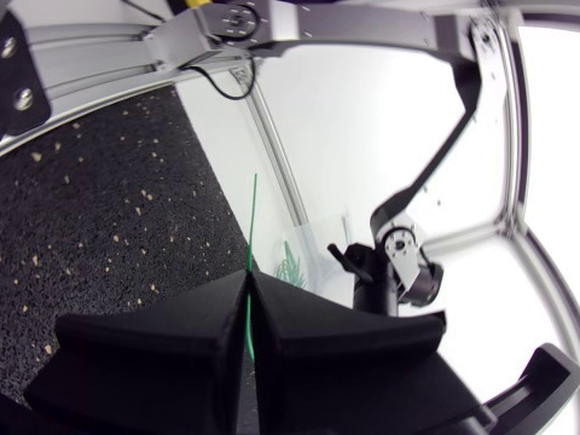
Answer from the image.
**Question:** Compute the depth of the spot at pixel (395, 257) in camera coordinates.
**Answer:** It's about 31 centimeters away.

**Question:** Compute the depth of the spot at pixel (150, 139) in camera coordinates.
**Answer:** It's about 25 centimeters away.

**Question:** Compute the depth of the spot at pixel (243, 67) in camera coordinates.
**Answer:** It's about 57 centimeters away.

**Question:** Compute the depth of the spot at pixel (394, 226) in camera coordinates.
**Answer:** It's about 31 centimeters away.

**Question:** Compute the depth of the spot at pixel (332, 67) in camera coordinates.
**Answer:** It's about 61 centimeters away.

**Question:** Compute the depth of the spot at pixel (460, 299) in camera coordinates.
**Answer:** It's about 68 centimeters away.

